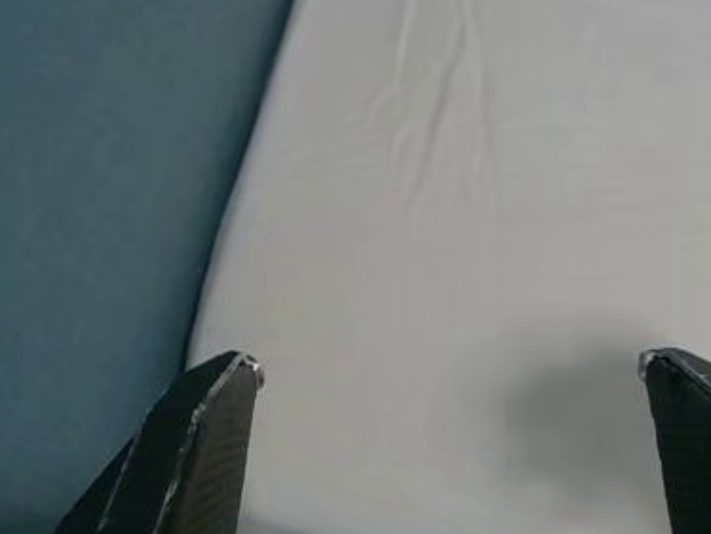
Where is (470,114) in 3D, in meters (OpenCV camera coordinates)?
(0.080, -0.105, 0.531)

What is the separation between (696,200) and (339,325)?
230 millimetres

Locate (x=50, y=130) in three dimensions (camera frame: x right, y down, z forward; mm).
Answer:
(-137, -62, 357)

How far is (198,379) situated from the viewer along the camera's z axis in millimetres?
98

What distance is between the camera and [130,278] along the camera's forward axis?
446 mm

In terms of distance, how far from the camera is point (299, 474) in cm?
42.2

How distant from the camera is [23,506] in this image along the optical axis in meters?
0.391

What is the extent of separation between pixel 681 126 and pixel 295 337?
282 mm

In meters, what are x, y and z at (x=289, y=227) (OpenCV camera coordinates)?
(-0.042, -0.026, 0.507)

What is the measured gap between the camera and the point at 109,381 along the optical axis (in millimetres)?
439

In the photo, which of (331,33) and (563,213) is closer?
(563,213)

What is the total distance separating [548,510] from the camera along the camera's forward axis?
1.263 ft

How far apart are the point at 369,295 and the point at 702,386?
376 mm

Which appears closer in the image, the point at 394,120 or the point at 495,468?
the point at 495,468

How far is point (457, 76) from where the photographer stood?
0.552 m

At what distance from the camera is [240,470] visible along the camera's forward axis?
10.6cm

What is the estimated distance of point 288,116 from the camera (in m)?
0.562

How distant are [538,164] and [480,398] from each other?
16.5 cm

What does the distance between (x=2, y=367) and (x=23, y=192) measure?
0.078m

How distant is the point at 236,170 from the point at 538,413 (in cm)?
29.5

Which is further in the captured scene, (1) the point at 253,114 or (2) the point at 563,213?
(1) the point at 253,114
